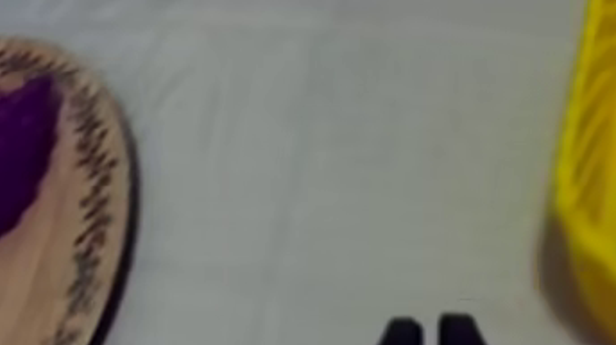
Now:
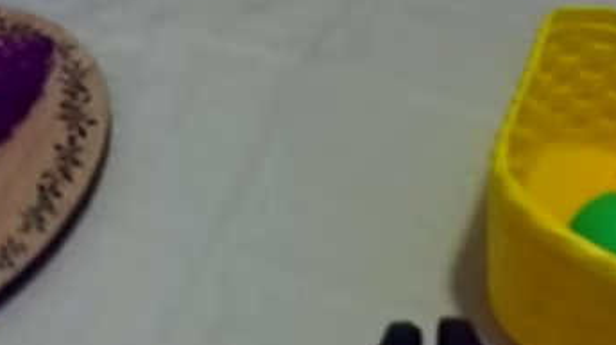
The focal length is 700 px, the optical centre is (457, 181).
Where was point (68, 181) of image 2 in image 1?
[102, 244]
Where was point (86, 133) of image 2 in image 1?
[110, 178]
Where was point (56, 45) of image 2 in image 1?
[58, 75]
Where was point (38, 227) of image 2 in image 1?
[84, 306]
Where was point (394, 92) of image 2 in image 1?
[445, 35]
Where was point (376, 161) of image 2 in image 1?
[436, 134]
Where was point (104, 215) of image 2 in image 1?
[150, 268]
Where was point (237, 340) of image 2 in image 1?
out of view
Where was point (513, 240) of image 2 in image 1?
[591, 278]
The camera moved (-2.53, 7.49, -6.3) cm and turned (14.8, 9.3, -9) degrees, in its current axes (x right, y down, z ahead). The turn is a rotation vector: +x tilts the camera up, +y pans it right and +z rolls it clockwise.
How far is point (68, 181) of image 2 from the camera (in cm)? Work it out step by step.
Same point in image 1: (102, 244)
Lens distortion: too large to triangulate
Depth ≈ 33.3 cm
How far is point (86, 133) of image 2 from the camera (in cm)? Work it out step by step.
Same point in image 1: (110, 178)
Lens distortion: too large to triangulate
Depth ≈ 35.9 cm
